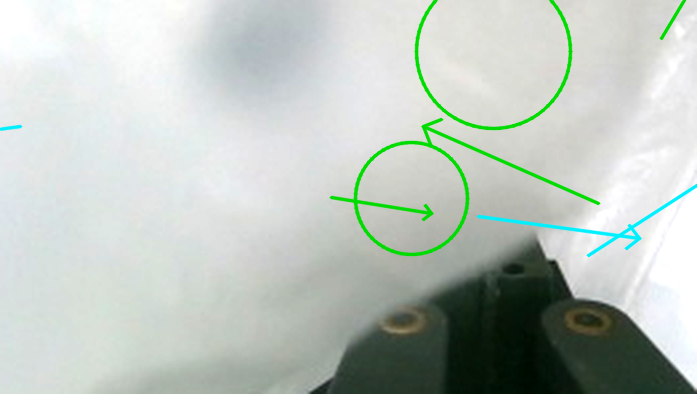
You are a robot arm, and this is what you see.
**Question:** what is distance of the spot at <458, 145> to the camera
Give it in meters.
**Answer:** It's roughly 0.148 metres from the lens.

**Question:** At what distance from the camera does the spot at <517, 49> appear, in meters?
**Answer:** Roughly 0.155 metres.

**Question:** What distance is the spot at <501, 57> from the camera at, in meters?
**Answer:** Roughly 0.154 metres from the viewpoint.

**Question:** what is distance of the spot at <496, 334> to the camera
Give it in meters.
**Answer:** I'd estimate 0.076 metres.

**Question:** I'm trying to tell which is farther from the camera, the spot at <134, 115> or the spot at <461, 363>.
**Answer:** The spot at <134, 115>, by depth.

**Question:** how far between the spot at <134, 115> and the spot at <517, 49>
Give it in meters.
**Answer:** I'd say 0.101 metres.

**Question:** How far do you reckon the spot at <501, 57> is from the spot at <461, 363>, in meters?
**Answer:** Around 0.103 metres, point to point.

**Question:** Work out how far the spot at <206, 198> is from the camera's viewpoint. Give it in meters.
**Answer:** 0.140 metres, roughly.

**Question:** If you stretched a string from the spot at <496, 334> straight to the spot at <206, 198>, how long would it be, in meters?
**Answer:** About 0.085 metres apart.

